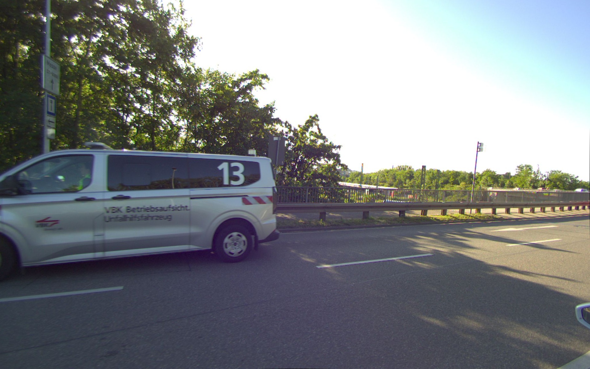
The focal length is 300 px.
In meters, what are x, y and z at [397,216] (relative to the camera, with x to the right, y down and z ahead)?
(4.07, 1.14, 12.27)

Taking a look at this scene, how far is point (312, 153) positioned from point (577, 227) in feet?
39.1

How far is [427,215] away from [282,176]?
920 cm

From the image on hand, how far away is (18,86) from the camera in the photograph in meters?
10.6

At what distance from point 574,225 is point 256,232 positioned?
14.2 m

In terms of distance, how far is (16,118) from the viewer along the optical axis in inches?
389

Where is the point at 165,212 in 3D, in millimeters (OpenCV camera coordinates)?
(-2194, 404, 5032)

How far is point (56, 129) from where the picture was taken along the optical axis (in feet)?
34.7

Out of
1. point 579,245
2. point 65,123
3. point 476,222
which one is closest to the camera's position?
point 579,245

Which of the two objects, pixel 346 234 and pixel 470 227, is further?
pixel 470 227

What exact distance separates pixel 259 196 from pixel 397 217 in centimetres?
776

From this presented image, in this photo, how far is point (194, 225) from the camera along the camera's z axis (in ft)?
17.3

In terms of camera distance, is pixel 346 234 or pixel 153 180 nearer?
pixel 153 180

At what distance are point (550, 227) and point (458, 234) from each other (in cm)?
537

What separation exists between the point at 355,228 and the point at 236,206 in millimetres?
5381

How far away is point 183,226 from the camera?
5.19 meters

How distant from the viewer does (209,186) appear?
5425mm

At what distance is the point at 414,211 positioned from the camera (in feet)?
47.2

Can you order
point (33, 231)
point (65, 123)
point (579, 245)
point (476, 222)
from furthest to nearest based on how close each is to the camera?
point (476, 222) > point (65, 123) > point (579, 245) > point (33, 231)

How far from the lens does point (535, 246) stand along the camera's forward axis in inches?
316

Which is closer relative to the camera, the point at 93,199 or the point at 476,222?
the point at 93,199

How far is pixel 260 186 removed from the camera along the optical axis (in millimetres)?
5833

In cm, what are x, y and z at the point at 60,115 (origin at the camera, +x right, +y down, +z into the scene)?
(-834, -241, 1063)
